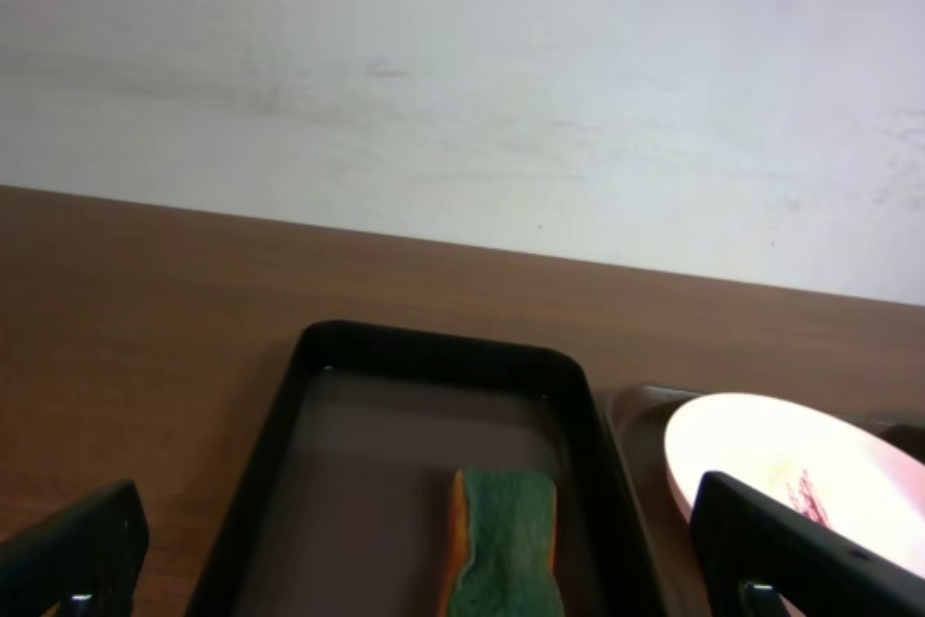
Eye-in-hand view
Expressed in the hand's own frame, the displacement to the sponge is 3.3 cm to the right, 13.8 cm down and 9.5 cm forward.
The forward distance from the fingertips along the approach axis to the plate at 792,451 is 22.6 cm.
The narrow dark tray at 639,408 sits 34.8 cm from the gripper's fingertips.
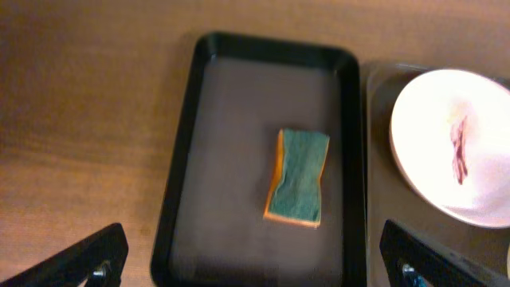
The forward distance from the fingertips along the approach axis to the sponge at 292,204 is 12.6 cm.
The narrow dark tray at 268,84 sits 25.2 cm from the gripper's fingertips.
